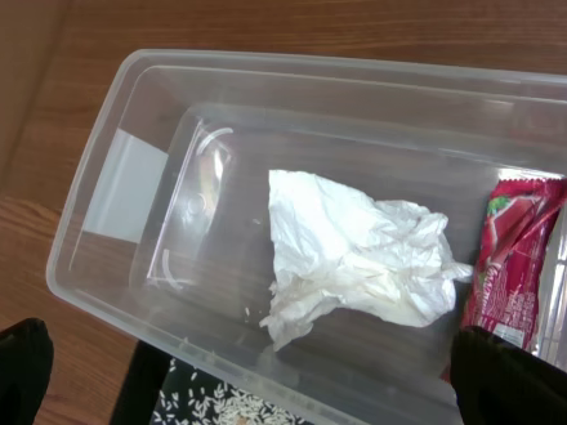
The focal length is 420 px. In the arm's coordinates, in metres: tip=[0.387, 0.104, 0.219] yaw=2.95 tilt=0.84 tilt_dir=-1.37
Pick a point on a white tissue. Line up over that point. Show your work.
White tissue: pixel (362, 259)
Going straight down, the gripper lands at: (377, 331)
Error right in the image ≈ -0.002 m
Error up in the image ≈ 0.045 m
Image right, in the arm's axes = (cos(yaw), sin(yaw)) = (cos(2.95), sin(2.95)) = (-0.982, 0.190)
Image up, in the arm's axes = (-sin(yaw), cos(yaw)) = (-0.190, -0.982)
Move = error right · image right + error up · image up = -0.002 · (-0.982, 0.190) + 0.045 · (-0.190, -0.982) = (-0.007, -0.045) m
Target = tip + move = (0.387, 0.104) + (-0.007, -0.045) = (0.380, 0.059) m
Distance to move = √((-0.007)² + (-0.045)²) = 0.046 m
Lined up already (within 0.02 m)? 0.046 ≥ 0.02, so no
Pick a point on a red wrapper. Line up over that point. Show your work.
Red wrapper: pixel (526, 204)
Going straight down, the gripper lands at: (377, 331)
Error right in the image ≈ 0.097 m
Error up in the image ≈ 0.075 m
Image right, in the arm's axes = (cos(yaw), sin(yaw)) = (cos(2.95), sin(2.95)) = (-0.982, 0.190)
Image up, in the arm's axes = (-sin(yaw), cos(yaw)) = (-0.190, -0.982)
Move = error right · image right + error up · image up = 0.097 · (-0.982, 0.190) + 0.075 · (-0.190, -0.982) = (-0.110, -0.055) m
Target = tip + move = (0.387, 0.104) + (-0.110, -0.055) = (0.277, 0.049) m
Distance to move = √((-0.110)² + (-0.055)²) = 0.123 m
Lined up already (within 0.02 m)? 0.123 ≥ 0.02, so no
